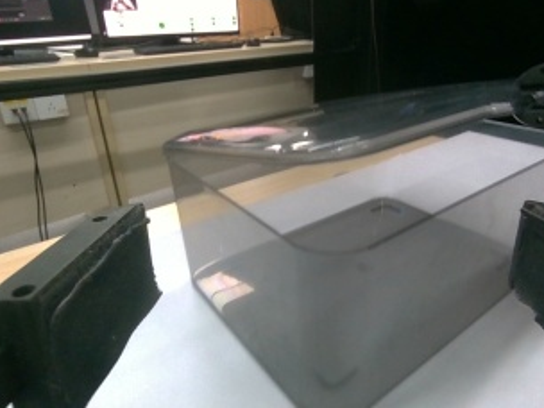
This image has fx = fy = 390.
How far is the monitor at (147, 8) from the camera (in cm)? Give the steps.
Physical size ~ 58.6 cm
Edges: (96, 12), (237, 2)
Size in pixels = sqrt((237 - 96)**2 + (12 - 2)**2) = 141 px
Depth = focal length * physical size / size in pixels = 390 * 58.6 / 141 = 162.1 cm
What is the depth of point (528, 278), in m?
0.089
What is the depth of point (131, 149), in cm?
140.2
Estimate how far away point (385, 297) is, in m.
0.165
